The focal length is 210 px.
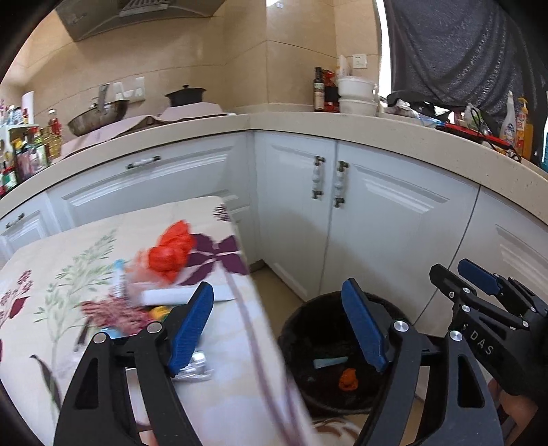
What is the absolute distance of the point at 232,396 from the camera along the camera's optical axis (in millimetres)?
121

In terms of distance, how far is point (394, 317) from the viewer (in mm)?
375

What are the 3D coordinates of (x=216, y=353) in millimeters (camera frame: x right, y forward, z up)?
(-52, 154, -106)

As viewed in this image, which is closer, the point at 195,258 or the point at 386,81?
the point at 195,258

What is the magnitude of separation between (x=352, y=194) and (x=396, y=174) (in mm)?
134

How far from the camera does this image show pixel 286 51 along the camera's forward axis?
0.694 metres

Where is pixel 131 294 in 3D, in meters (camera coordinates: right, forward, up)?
(-0.145, 0.166, -0.063)

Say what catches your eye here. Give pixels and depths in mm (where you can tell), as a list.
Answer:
- bin (301,312): 401 mm
- floral table (51,261)
- white paper strip (171,295): 180 mm
- countertop (377,134): 344 mm
- red-orange bag (171,250): 219 mm

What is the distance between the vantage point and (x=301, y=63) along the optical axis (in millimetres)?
762

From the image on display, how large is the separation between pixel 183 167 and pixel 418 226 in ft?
2.331

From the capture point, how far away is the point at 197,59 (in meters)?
0.867

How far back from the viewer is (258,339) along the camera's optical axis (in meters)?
0.168

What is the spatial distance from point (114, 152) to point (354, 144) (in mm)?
682

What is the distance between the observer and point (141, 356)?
0.049 m

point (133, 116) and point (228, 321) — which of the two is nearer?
point (228, 321)

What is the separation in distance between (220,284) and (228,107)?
3.915 ft

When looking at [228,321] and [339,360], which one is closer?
[228,321]

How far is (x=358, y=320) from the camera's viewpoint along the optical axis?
8.4cm
